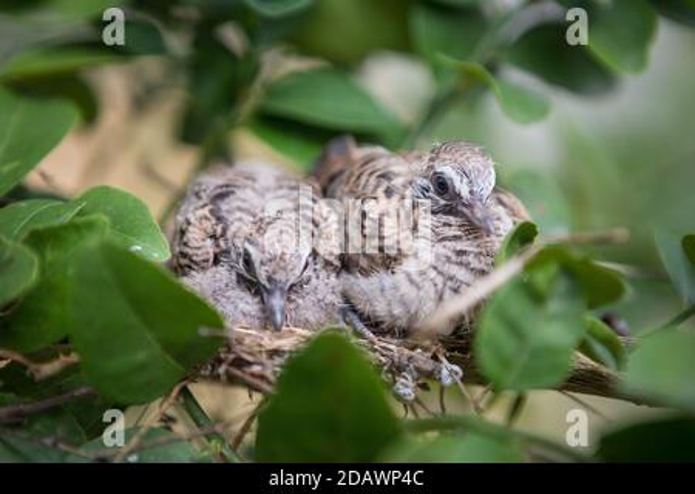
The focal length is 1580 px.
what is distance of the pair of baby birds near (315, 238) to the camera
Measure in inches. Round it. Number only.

24

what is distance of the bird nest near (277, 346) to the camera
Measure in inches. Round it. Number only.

21

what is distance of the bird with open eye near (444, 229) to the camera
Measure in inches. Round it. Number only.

23

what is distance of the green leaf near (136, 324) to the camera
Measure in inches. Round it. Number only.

18

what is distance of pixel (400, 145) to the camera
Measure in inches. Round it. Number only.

25

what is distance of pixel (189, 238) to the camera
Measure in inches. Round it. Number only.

24

